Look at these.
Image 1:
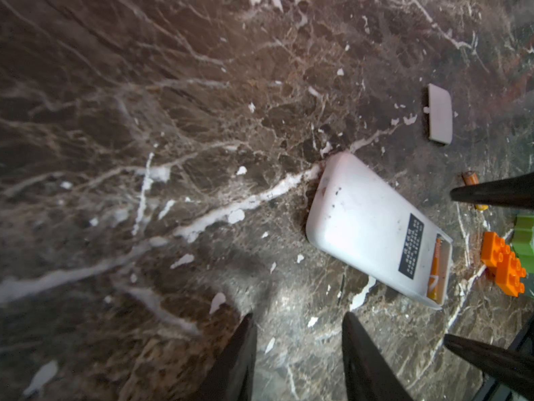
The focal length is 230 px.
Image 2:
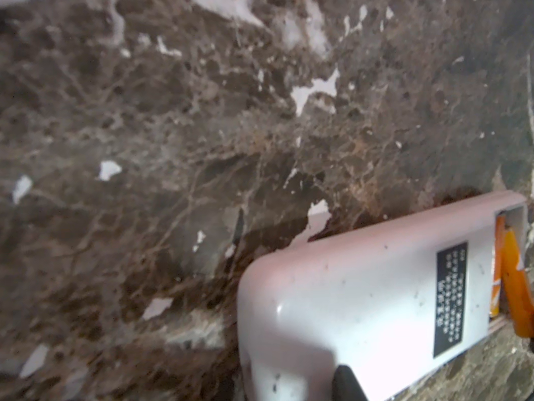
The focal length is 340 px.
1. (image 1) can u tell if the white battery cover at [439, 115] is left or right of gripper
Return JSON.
{"answer": "right"}
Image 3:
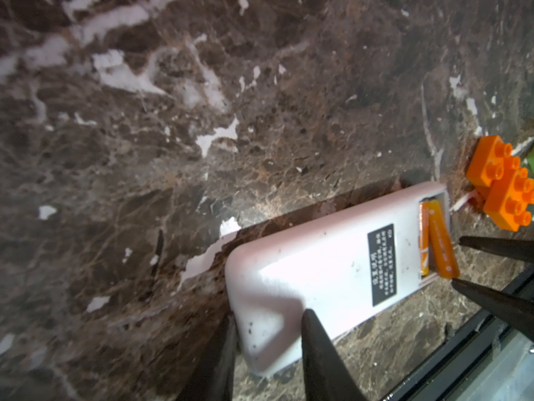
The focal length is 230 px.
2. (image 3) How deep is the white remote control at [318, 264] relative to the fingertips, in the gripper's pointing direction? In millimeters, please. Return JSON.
{"answer_mm": 11}
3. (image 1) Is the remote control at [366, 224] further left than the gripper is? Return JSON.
{"answer": false}
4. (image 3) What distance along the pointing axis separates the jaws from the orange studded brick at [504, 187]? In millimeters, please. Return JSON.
{"answer_mm": 75}
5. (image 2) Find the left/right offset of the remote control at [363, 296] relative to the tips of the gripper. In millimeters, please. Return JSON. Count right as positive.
{"right_mm": 23}
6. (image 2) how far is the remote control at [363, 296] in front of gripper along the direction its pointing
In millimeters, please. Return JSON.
{"answer_mm": 12}
